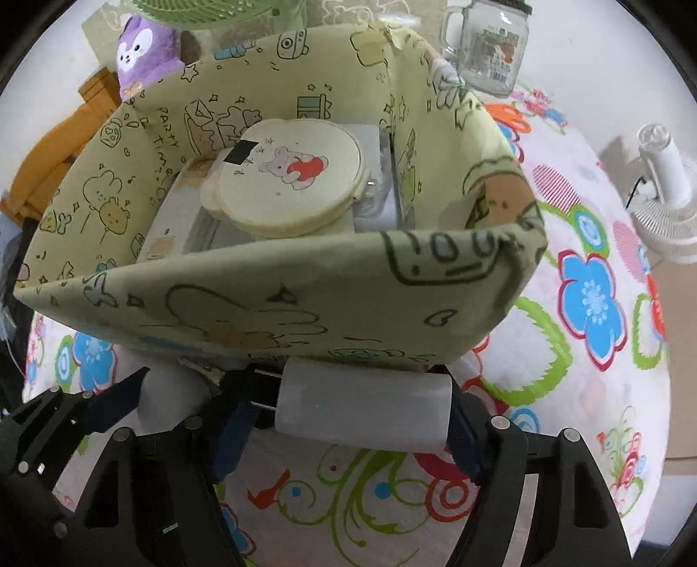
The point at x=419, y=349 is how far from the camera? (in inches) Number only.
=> 2.7
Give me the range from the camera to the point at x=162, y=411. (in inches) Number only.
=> 4.2
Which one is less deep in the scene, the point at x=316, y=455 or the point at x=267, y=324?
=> point at x=267, y=324
